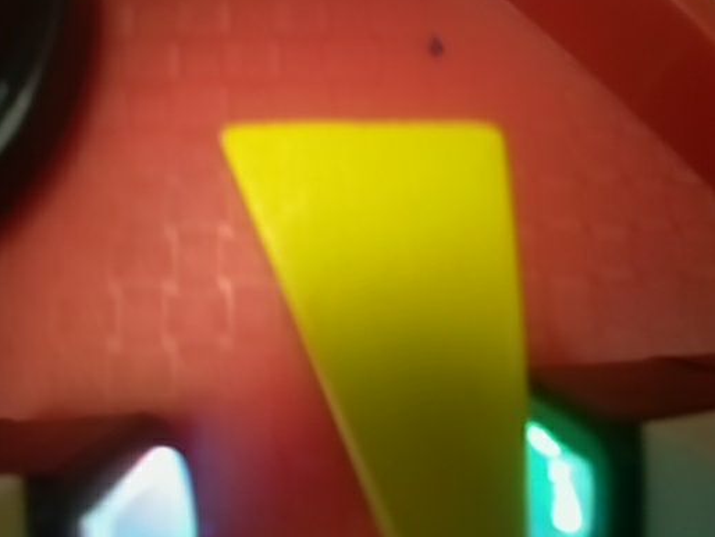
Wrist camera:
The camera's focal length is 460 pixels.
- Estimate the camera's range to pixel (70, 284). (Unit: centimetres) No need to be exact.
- I'd say 7 cm.
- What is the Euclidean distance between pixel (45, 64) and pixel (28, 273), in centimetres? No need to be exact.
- I get 4 cm.
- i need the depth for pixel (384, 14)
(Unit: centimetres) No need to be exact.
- Around 8 cm.
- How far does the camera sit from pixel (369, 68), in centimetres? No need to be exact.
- Maybe 8 cm.
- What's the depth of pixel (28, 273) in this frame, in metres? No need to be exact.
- I'd estimate 0.07 m.
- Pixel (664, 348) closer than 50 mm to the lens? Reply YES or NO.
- NO
